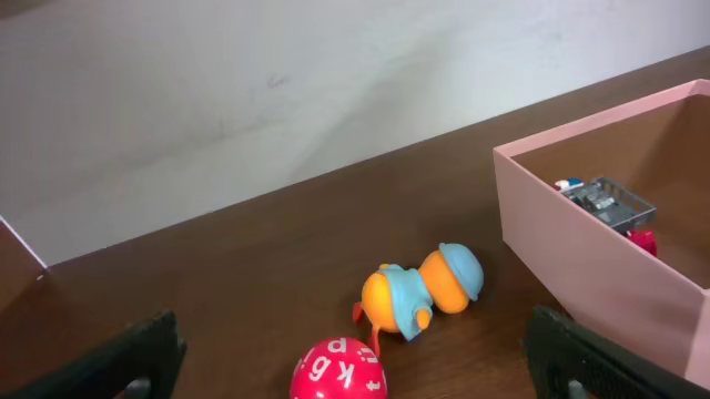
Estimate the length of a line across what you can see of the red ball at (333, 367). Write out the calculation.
Physical size: about 5.5 cm
Opposite edges: (295, 367), (383, 367)
Size in pixels = 383 - 295 = 88 px
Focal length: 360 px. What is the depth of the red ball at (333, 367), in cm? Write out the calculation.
Depth = focal length * physical size / size in pixels = 360 * 5.5 / 88 = 22.5 cm
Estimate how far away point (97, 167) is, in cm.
58.2
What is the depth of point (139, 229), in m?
0.638
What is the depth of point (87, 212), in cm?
61.3
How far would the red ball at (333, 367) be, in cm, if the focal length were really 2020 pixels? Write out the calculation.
Depth = focal length * physical size / size in pixels = 2020 * 5.5 / 88 = 126.2 cm
